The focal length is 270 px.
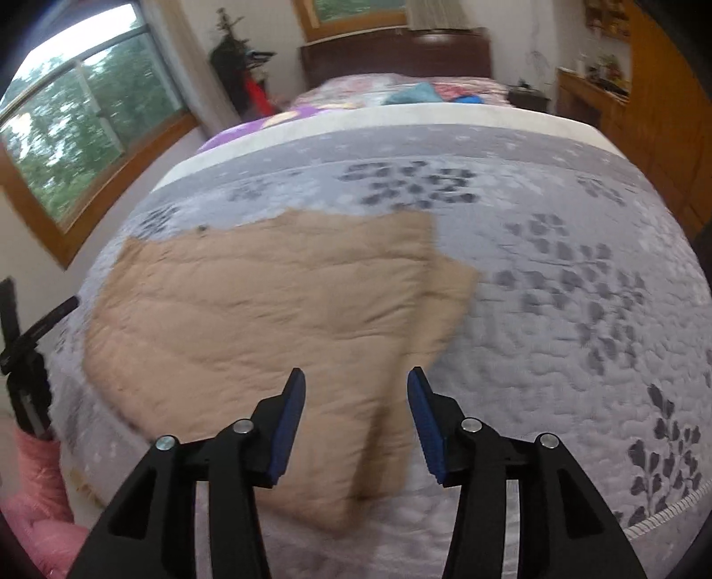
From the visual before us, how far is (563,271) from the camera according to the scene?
0.234 metres

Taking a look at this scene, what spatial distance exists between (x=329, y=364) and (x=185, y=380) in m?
0.145

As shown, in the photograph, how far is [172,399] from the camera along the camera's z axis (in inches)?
8.19

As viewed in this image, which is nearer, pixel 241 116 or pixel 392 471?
pixel 392 471

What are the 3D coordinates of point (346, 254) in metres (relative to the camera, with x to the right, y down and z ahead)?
(-0.009, -0.045, 0.252)

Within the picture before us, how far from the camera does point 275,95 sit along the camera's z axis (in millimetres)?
2263

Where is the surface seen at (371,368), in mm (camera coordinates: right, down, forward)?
(11, 47, 194)

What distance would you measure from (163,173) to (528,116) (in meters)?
2.149

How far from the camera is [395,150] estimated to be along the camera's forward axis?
43.0cm

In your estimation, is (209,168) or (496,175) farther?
(209,168)

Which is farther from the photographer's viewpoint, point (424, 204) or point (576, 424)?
point (424, 204)

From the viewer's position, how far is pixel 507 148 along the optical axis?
37.7 centimetres

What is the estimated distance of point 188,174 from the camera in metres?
0.705

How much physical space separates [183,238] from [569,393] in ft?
1.792

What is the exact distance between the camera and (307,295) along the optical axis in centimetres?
23.5

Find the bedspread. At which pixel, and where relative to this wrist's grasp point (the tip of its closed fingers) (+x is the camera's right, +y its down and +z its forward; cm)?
(556,290), offset (20.5, -5.0, 9.6)

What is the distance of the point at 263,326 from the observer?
0.746 feet

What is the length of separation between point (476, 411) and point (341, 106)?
4.230 ft
